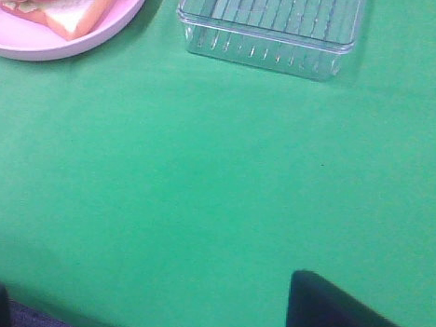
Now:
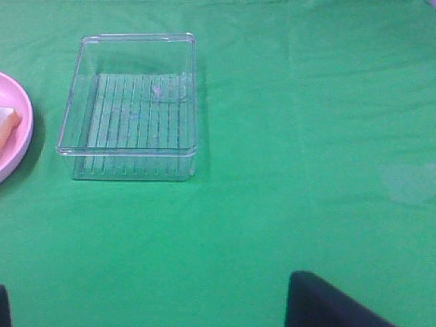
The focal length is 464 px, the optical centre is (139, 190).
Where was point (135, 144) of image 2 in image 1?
[272, 23]
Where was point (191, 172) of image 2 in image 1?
[334, 72]
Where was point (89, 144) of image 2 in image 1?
[215, 13]
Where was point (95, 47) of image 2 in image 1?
out of view
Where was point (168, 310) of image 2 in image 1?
[262, 229]
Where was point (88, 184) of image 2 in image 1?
[204, 62]
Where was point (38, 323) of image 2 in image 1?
[123, 207]
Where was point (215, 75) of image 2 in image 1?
out of view
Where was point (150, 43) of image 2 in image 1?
out of view
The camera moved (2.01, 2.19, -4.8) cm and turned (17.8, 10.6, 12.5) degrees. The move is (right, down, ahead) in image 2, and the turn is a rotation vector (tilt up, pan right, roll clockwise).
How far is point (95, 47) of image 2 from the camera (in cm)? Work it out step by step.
Same point in image 1: out of view, so can't triangulate
Depth ≈ 57.0 cm
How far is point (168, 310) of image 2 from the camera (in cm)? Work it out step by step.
Same point in image 1: (262, 229)
Lens distortion: small
Corrected for the turn = (262, 229) rotated by (-17.8, -10.6, -12.5) degrees = (201, 358)
Parallax in y = 358 - 310 = 48 px
Pixels from centre = 358 - 190 = 168 px
Depth = (focal length * move down - pixels from centre * move ahead) / parallax = (464 * 2.19 - 168 * (-4.8)) / 48 = (1016.16 - (-806.4)) / 48 = 1822.56 / 48 = 38.0 cm
